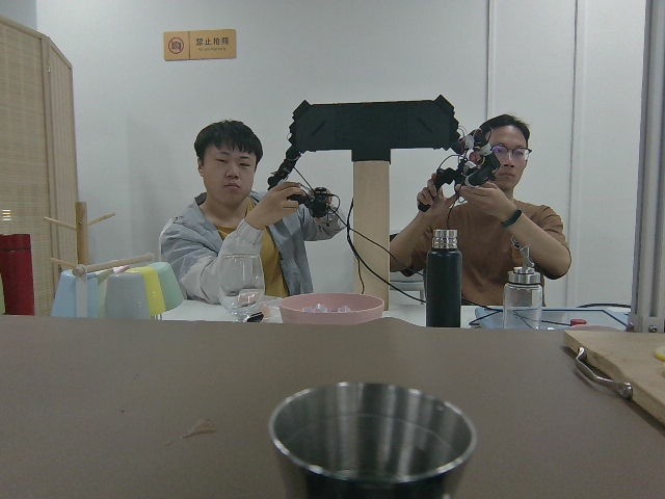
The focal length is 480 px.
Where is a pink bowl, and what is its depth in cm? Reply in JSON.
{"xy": [366, 312], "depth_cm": 82.0}
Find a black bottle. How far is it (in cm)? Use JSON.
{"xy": [444, 257], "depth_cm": 96.8}
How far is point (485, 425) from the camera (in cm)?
37.1
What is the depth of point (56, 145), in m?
1.917
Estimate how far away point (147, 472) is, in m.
0.306
